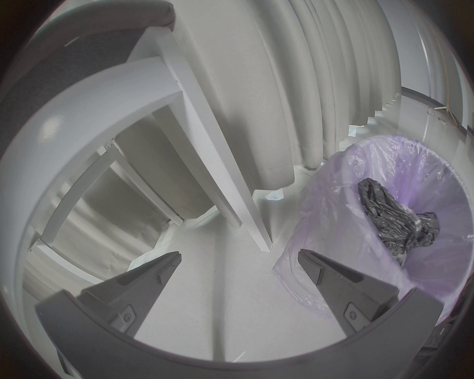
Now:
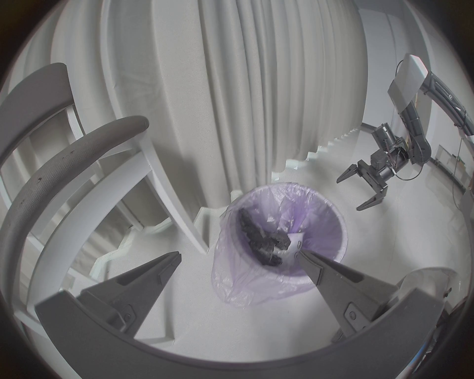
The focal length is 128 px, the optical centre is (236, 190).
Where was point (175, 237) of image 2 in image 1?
[224, 232]
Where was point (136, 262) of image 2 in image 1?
hidden
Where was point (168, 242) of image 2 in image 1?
[215, 238]
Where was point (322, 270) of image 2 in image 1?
on the gripper
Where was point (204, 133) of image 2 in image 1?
[255, 77]
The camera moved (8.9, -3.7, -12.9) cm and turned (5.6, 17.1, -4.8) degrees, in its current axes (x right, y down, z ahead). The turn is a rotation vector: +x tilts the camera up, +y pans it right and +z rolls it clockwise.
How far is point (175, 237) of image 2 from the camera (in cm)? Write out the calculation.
In image 1: (224, 232)
Lens distortion: too large to triangulate
Estimated depth ~ 49.2 cm
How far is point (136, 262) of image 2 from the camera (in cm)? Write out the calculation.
In image 1: hidden, so can't triangulate
Estimated depth ~ 40.0 cm
